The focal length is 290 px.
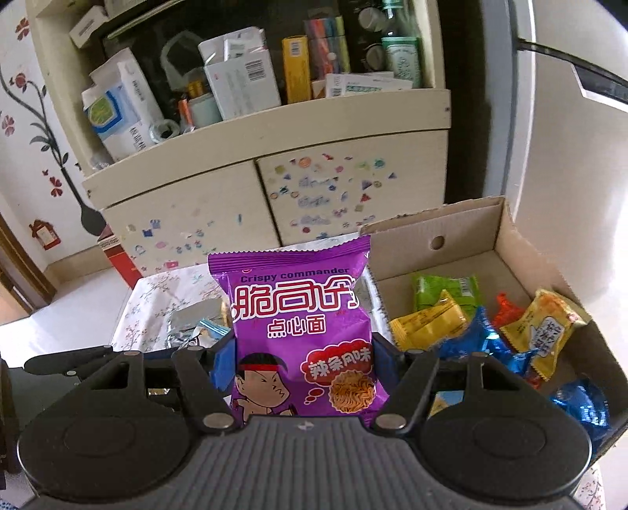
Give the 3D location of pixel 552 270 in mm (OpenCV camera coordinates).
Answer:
(261, 2, 226)

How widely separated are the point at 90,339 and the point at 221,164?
2.777 ft

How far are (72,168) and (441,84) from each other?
112.3 centimetres

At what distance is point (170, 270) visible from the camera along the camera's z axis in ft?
1.550

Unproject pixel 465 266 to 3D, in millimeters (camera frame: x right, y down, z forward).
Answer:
(200, -1, 326)

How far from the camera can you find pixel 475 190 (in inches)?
17.00

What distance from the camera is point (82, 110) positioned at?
0.299m

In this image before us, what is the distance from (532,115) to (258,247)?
432mm

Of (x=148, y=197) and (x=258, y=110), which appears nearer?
(x=258, y=110)

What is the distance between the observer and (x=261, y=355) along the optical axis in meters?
0.120

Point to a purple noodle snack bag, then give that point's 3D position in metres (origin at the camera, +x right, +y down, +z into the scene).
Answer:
[302, 322], at (-0.001, 0.024, 0.125)

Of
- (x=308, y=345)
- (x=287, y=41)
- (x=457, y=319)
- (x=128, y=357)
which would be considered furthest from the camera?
(x=287, y=41)

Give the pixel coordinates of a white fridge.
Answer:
(569, 137)

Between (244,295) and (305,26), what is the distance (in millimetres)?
384

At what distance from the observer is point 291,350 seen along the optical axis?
0.120 meters

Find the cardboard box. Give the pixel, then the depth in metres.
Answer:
(463, 235), 0.314 metres

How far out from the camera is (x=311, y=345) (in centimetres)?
12.1

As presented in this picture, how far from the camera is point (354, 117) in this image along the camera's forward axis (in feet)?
1.075

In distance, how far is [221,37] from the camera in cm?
24.3

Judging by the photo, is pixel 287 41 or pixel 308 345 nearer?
pixel 308 345
